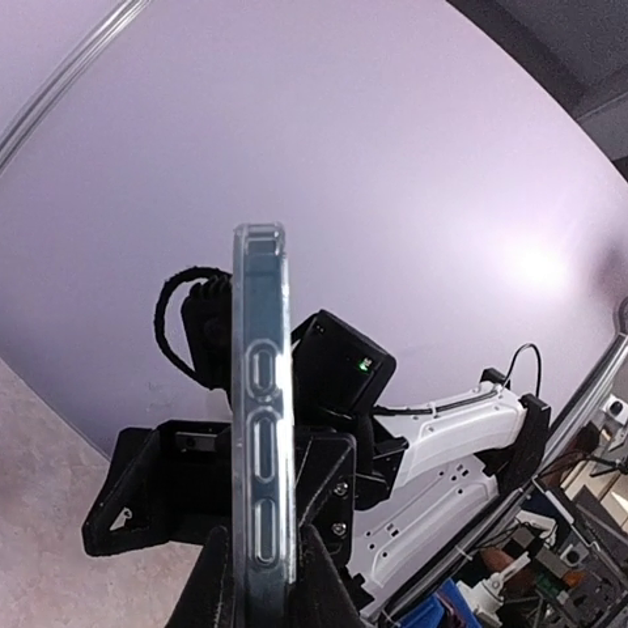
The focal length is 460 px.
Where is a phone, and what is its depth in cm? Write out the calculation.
Location: (261, 347)
Endpoints: (231, 426), (291, 425)
Span in the image = √((291 − 231)² + (426 − 425)²) = 60 px
True span ≈ 1.0 cm
Distance from the camera = focal length × true span ÷ span in the image = 460 × 1.0 ÷ 60 = 7.7 cm
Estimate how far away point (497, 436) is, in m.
0.398
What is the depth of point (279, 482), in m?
0.075
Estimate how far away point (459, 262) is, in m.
0.660
